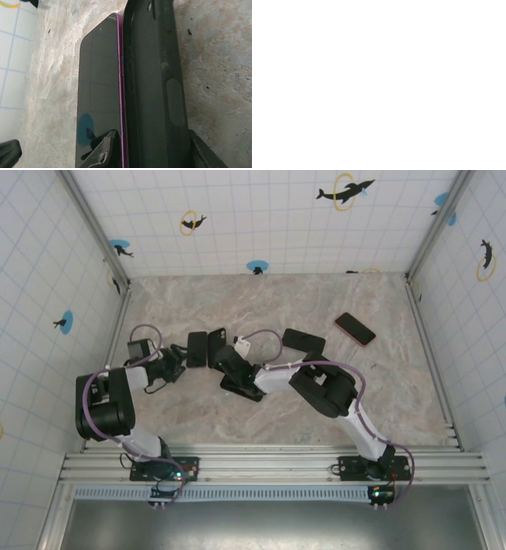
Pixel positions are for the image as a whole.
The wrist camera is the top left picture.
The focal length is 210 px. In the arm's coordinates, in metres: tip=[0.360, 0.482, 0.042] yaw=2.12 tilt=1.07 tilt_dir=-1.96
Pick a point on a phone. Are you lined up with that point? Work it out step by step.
Phone: at (98, 93)
Where the gripper would land if lowered vertically: (191, 141)
Offset right in the picture ≈ -0.083 m
Offset up in the picture ≈ 0.039 m
Picture right, in the arm's axes = (cos(yaw), sin(yaw)) = (cos(2.12), sin(2.12)) = (-0.522, 0.853)
Picture up, in the arm's axes = (-sin(yaw), cos(yaw)) = (-0.853, -0.522)
Move = offset right · picture right + offset up · picture up = -0.083 · (-0.522, 0.853) + 0.039 · (-0.853, -0.522) = (0.010, -0.091) m
New position = tip + move = (0.360, 0.482) + (0.010, -0.091) = (0.370, 0.391) m
Distance to move = √(0.010² + (-0.091)²) = 0.092 m
Lined up (within 0.02 m)? 0.092 ≥ 0.02, so no
